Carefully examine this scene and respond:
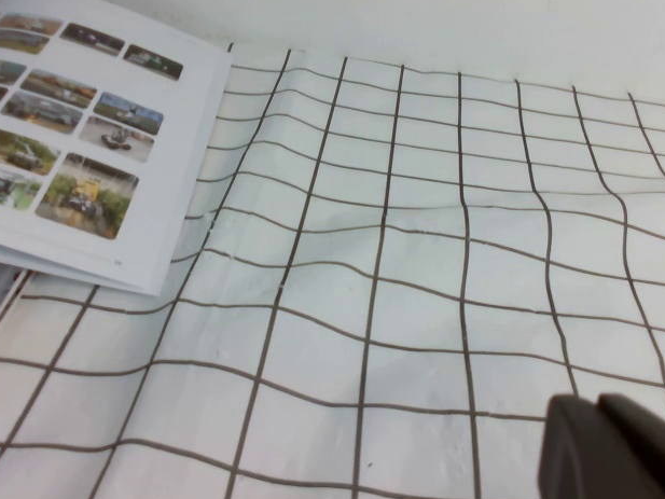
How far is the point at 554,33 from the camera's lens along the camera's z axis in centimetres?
50.9

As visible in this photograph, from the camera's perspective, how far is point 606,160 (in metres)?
0.457

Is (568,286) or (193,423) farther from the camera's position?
(568,286)

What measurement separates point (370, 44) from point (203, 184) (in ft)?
0.705

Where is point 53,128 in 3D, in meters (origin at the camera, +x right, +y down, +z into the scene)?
(-0.156, -0.068, 0.371)

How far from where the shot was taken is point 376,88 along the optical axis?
499 mm

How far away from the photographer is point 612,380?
1.001ft

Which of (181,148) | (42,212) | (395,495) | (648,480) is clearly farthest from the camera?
(181,148)

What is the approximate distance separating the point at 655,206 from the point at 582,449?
365 millimetres

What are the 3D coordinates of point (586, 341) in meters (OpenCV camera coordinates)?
(0.125, 0.045, 0.322)

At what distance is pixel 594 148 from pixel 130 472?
37.6 cm

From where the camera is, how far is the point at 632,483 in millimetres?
86

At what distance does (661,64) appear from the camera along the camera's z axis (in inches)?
20.38

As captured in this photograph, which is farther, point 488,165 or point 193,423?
point 488,165

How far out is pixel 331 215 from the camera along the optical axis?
378 mm

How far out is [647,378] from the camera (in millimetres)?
308

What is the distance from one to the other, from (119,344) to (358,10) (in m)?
0.335

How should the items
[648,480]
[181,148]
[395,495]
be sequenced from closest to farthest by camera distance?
[648,480]
[395,495]
[181,148]

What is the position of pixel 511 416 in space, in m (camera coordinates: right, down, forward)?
(0.077, 0.072, 0.283)

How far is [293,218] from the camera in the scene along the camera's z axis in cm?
37.1

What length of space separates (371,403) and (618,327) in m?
0.140

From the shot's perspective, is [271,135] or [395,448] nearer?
[395,448]

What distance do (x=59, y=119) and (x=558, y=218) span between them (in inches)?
11.72
